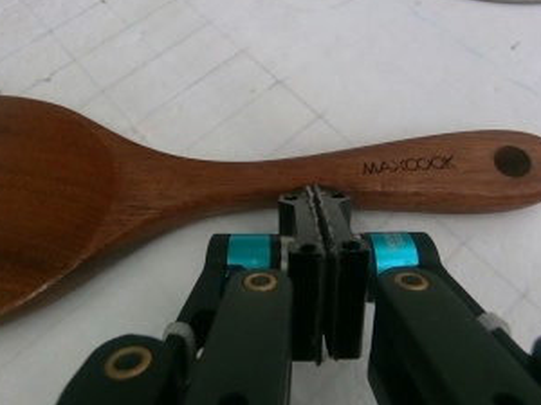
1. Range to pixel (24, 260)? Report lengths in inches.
I'd estimate 4.1 inches.
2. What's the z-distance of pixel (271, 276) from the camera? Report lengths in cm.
6.5 centimetres or so.
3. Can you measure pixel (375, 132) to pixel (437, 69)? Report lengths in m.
0.035 metres or so.
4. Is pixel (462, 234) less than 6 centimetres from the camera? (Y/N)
N
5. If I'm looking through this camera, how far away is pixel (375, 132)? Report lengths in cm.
Its depth is about 12.5 centimetres.
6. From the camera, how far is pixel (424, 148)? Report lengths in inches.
Roughly 4.1 inches from the viewpoint.
